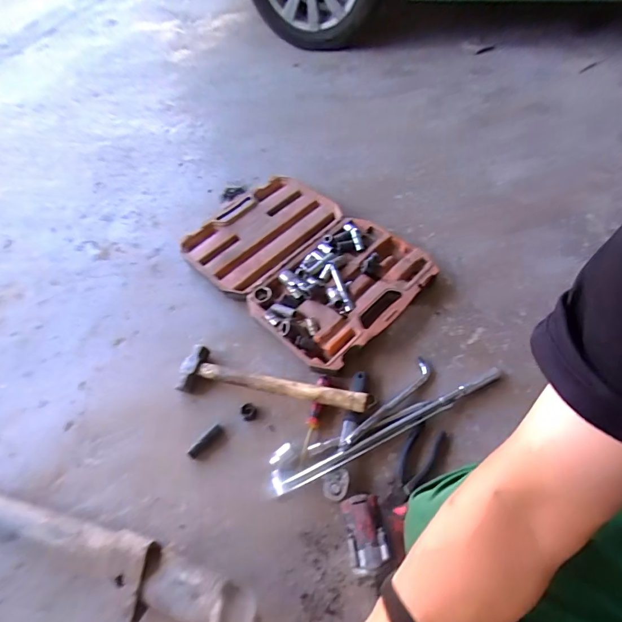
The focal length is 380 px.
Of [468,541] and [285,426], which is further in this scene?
[285,426]

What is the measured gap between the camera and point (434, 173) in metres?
1.13

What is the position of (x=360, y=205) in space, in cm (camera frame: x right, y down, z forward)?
(14.2, -30.0, 109.0)

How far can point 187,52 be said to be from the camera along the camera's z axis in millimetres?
1606

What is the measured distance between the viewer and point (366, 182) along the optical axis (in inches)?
46.72

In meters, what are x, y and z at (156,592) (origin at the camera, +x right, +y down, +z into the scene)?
(-0.225, 0.410, 0.556)

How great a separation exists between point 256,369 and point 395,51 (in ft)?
4.78

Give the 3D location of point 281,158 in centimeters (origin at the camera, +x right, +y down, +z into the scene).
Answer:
(-9.0, -47.0, 117.8)

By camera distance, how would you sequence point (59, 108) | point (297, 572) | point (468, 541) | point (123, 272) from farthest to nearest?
point (59, 108), point (123, 272), point (297, 572), point (468, 541)

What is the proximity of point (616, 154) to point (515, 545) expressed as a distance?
1.29m

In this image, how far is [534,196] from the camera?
105.8 centimetres

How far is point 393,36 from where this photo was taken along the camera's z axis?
1.56 m

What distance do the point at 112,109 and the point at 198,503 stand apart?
1.47 meters

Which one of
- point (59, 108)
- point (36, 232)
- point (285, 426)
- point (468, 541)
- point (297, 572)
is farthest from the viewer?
point (59, 108)

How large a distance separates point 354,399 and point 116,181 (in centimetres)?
104.3

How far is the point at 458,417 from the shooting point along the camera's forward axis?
714 mm

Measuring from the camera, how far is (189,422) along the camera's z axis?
0.76m

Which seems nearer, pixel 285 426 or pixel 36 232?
pixel 285 426

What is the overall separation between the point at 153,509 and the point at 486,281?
0.85 metres

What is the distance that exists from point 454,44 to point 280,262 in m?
1.36

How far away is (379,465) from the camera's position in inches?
27.21

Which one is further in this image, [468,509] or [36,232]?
[36,232]

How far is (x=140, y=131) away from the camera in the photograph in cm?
134.3
